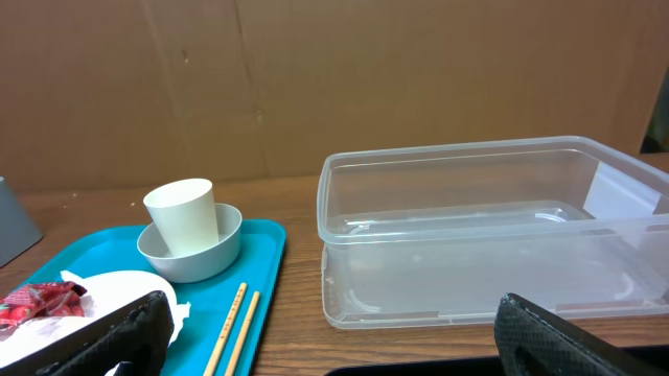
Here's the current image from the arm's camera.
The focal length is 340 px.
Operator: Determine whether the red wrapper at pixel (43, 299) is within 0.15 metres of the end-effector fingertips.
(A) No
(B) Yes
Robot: (A) No
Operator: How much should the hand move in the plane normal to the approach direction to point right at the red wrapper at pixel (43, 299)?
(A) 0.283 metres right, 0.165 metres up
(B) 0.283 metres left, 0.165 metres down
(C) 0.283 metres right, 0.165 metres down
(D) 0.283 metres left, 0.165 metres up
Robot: (B) 0.283 metres left, 0.165 metres down
